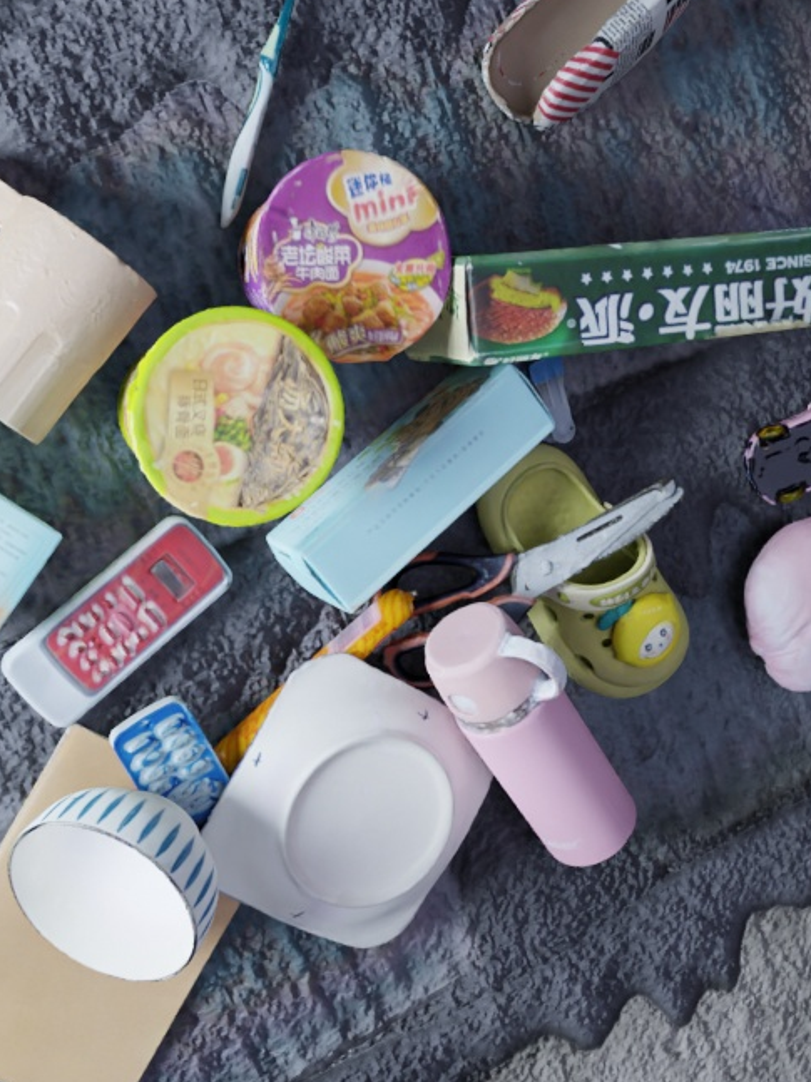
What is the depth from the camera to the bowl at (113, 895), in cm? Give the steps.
Edge pixels: (10, 883), (217, 883)
Physical size across the line of sight ≈ 11.6 cm
Apparent size = 217 − 10 = 207 px
Focal length ≈ 1530 px
Distance = focal length × physical size / apparent size = 1530 × 11.6 / 207 = 85.7 cm
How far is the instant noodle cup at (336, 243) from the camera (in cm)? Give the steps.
Edge pixels: (347, 149), (347, 363)
Physical size across the line of sight ≈ 12.0 cm
Apparent size = 363 − 149 = 214 px
Distance = focal length × physical size / apparent size = 1530 × 12.0 / 214 = 85.8 cm
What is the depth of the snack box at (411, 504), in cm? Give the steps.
Edge pixels: (298, 584), (527, 379)
Physical size across the line of sight ≈ 18.3 cm
Apparent size = √((527 − 298)² + (584 − 379)²) = 307 px
Distance = focal length × physical size / apparent size = 1530 × 18.3 / 307 = 91.2 cm
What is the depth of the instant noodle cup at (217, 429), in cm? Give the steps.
Edge pixels: (118, 416), (345, 416)
Physical size across the line of sight ≈ 12.4 cm
Apparent size = 345 − 118 = 227 px
Distance = focal length × physical size / apparent size = 1530 × 12.4 / 227 = 83.6 cm
